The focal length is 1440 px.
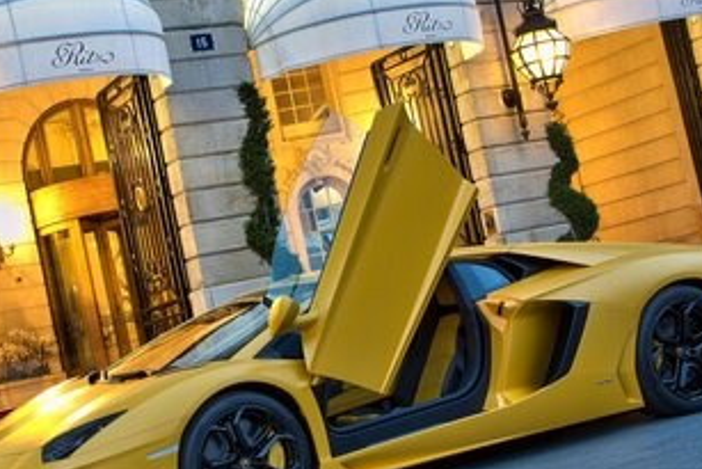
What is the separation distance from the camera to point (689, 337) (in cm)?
852

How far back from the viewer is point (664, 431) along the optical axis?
7.96m

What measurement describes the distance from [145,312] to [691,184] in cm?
802

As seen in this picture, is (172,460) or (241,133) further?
(241,133)

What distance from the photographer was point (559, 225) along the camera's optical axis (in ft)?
55.8

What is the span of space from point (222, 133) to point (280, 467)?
8779 millimetres

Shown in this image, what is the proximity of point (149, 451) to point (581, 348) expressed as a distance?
2.56m

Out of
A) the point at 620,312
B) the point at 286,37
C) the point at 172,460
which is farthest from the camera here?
the point at 286,37

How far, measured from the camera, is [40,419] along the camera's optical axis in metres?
7.42

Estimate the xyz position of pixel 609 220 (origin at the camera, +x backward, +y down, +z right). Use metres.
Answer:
(-21.79, -0.20, 3.85)

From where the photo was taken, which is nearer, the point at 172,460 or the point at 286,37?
the point at 172,460

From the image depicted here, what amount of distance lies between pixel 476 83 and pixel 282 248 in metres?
9.61

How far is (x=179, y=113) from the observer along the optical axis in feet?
50.3

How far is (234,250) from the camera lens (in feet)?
50.5

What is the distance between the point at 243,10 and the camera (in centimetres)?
1600

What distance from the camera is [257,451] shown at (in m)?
7.09

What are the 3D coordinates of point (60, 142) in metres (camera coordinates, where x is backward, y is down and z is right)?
(-19.53, -1.26, -3.99)

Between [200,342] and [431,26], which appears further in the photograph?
[431,26]

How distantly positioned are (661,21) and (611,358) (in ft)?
35.5

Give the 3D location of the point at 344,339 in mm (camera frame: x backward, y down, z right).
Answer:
(-7268, 532, -36)

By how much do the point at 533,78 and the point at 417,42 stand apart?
2151 millimetres

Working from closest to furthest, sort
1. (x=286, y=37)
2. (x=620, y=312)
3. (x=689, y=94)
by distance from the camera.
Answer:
(x=620, y=312) → (x=286, y=37) → (x=689, y=94)

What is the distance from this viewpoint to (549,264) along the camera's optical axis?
834 cm
